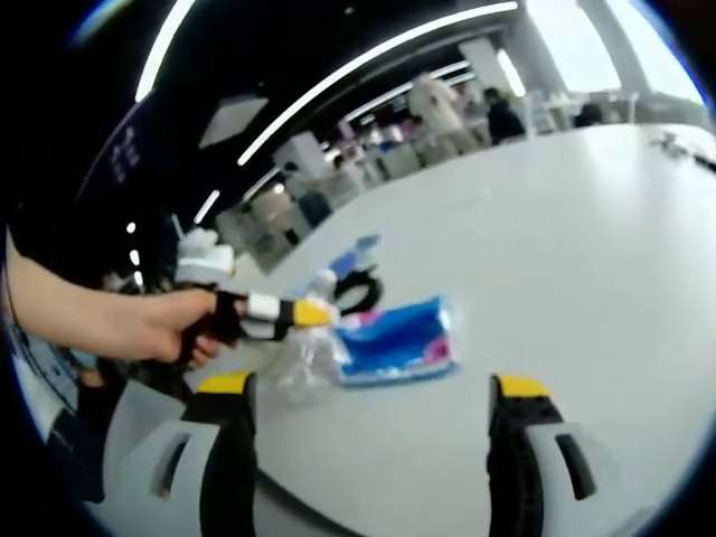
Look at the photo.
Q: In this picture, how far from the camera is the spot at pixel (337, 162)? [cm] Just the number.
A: 318
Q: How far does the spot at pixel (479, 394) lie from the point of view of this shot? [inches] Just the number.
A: 6
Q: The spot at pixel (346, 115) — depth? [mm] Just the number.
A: 4704
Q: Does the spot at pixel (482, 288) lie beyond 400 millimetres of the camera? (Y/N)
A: N
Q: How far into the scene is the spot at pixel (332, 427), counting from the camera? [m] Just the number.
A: 0.20
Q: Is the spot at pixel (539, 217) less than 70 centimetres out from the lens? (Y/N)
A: Y
